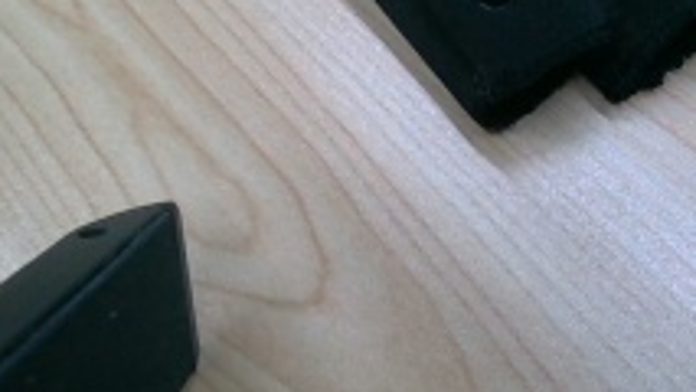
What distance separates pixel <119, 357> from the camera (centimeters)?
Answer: 7.4 cm.
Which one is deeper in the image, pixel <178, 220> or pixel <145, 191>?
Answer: Pixel <145, 191>.
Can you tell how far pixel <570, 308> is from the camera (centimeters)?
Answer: 9.6 cm.
